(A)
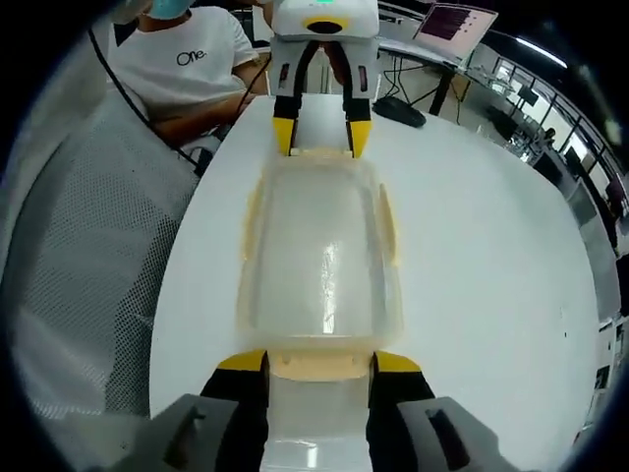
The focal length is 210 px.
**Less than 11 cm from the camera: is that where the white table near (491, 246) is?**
no

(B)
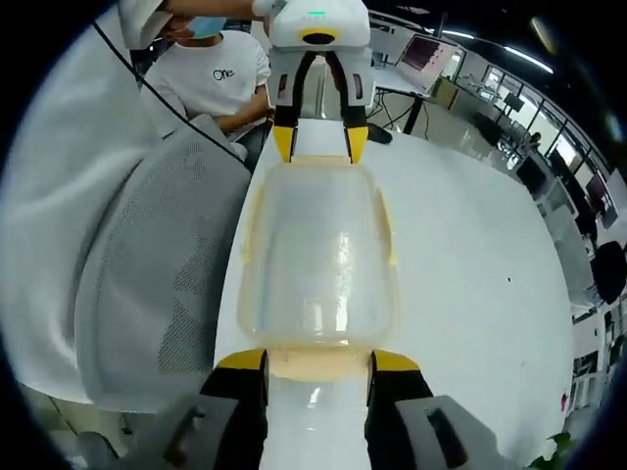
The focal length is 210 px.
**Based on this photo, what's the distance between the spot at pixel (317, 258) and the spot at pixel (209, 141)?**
30.8 cm

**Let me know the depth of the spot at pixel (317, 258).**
17.9 cm

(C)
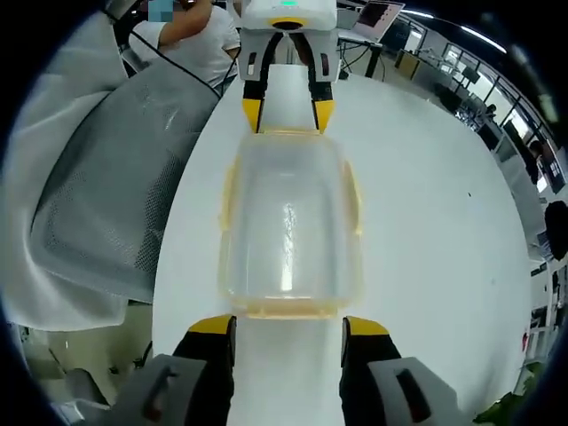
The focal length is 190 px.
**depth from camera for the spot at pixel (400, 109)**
37.5 cm

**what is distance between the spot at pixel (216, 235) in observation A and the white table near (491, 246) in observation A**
31.8 cm

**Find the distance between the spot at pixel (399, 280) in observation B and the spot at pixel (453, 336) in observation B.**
13.9 cm

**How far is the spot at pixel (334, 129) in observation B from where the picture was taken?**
50.4 cm

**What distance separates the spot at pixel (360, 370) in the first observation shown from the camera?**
10.3 cm

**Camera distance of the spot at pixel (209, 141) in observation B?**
30.3 cm

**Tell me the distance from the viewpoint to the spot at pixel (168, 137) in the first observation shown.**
37.6 cm

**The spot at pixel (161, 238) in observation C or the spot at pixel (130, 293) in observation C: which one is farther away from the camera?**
the spot at pixel (161, 238) in observation C

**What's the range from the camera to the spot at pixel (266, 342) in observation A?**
14.0 cm

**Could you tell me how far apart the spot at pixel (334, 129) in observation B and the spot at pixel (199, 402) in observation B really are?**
60.4 cm

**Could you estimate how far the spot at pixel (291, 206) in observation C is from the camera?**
23.2 cm

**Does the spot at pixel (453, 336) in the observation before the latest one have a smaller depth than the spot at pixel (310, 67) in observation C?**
no

